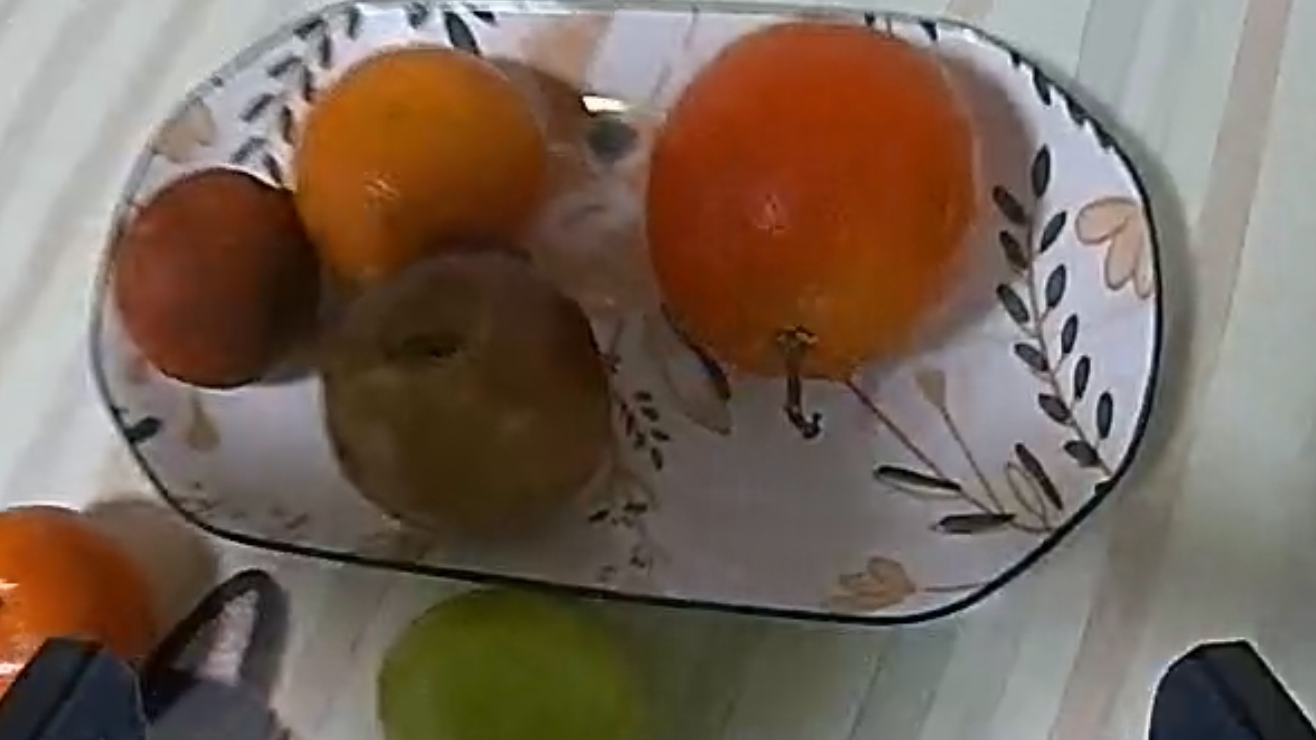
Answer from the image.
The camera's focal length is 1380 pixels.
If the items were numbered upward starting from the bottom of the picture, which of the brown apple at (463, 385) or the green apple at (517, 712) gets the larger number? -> the brown apple
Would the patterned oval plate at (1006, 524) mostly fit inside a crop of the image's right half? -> yes
